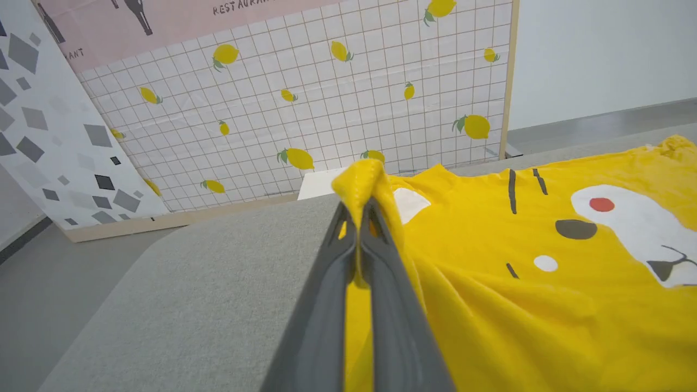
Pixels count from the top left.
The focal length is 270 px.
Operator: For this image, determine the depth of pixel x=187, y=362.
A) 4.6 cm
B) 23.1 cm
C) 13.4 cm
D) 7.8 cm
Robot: B)
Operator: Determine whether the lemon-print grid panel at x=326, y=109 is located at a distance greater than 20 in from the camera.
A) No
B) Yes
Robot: B)
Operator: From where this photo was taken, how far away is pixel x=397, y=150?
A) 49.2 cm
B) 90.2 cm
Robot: B)
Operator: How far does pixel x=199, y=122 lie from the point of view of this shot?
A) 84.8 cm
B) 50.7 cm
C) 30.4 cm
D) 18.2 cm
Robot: A)
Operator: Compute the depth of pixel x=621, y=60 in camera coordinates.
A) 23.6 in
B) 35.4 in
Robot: B)
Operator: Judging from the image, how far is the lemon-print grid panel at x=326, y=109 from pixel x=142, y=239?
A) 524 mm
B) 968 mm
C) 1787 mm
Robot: B)
